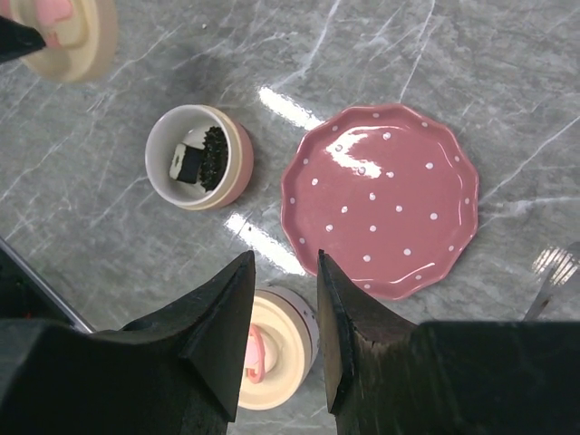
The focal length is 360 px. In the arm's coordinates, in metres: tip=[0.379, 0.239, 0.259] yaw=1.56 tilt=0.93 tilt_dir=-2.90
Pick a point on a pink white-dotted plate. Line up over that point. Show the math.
Pink white-dotted plate: at (379, 183)
Going straight down, the gripper lands at: (365, 235)
Error right in the picture ≈ 0.014 m
Error up in the picture ≈ 0.054 m
Picture right, in the arm's axes = (cos(yaw), sin(yaw)) = (cos(1.56), sin(1.56)) = (0.011, 1.000)
Picture up, in the arm's axes = (-sin(yaw), cos(yaw)) = (-1.000, 0.011)
Move = error right · picture right + error up · picture up = 0.014 · (0.011, 1.000) + 0.054 · (-1.000, 0.011) = (-0.054, 0.015) m
Goal = tip + move = (0.379, 0.239) + (-0.054, 0.015) = (0.325, 0.254) m
Distance to move = √((-0.054)² + 0.015²) = 0.056 m
Lined up to begin with (within 0.02 m)? 0.056 ≥ 0.02, so no
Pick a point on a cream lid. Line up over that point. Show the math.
Cream lid: at (79, 29)
Going straight down, the gripper lands at: (365, 235)
Error right in the picture ≈ -0.209 m
Error up in the picture ≈ 0.172 m
Picture right, in the arm's axes = (cos(yaw), sin(yaw)) = (cos(1.56), sin(1.56)) = (0.011, 1.000)
Picture up, in the arm's axes = (-sin(yaw), cos(yaw)) = (-1.000, 0.011)
Move = error right · picture right + error up · picture up = -0.209 · (0.011, 1.000) + 0.172 · (-1.000, 0.011) = (-0.174, -0.207) m
Goal = tip + move = (0.379, 0.239) + (-0.174, -0.207) = (0.205, 0.032) m
Distance to move = √((-0.174)² + (-0.207)²) = 0.270 m
Lined up to begin with (within 0.02 m)? 0.270 ≥ 0.02, so no
